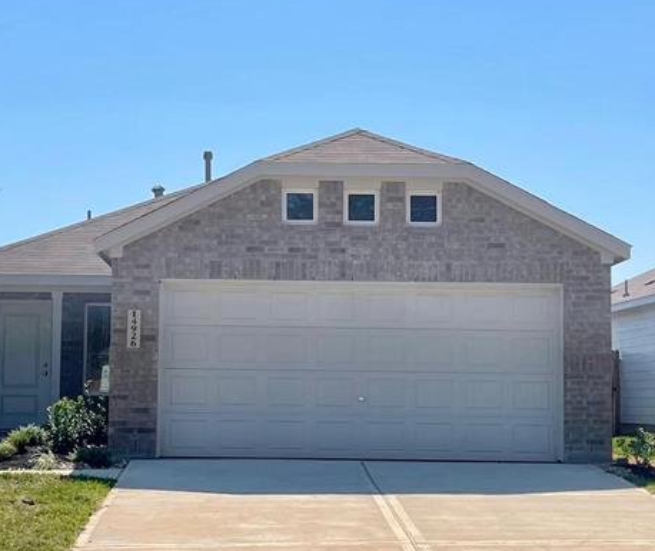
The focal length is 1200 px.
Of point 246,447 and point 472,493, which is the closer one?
point 472,493

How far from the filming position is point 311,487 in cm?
1337

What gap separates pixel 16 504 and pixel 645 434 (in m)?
8.03

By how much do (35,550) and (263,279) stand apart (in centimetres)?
655

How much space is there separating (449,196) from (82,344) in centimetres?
696

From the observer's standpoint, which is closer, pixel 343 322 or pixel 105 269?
pixel 343 322

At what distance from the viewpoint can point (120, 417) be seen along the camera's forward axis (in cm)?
1541

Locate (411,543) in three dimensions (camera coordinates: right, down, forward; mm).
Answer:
(723, 2312, 10411)

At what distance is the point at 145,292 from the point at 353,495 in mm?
4352

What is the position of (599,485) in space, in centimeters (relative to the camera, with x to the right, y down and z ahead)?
(315, 243, 1390)

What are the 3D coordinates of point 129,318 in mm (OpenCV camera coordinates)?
(-2552, 553, 15468)

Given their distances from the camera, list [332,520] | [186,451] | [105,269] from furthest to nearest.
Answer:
[105,269] → [186,451] → [332,520]

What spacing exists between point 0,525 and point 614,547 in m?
5.33

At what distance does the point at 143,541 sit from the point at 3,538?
1.17 m

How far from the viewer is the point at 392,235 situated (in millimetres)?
15815

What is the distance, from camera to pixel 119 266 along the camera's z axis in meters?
15.6

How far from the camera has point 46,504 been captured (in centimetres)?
1174

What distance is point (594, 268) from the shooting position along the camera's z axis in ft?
52.1

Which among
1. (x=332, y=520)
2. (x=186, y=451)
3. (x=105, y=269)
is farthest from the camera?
(x=105, y=269)

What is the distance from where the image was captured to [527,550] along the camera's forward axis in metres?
10.2

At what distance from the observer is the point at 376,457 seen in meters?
15.8

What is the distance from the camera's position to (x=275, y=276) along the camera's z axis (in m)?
15.7

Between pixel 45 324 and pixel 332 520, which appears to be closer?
pixel 332 520
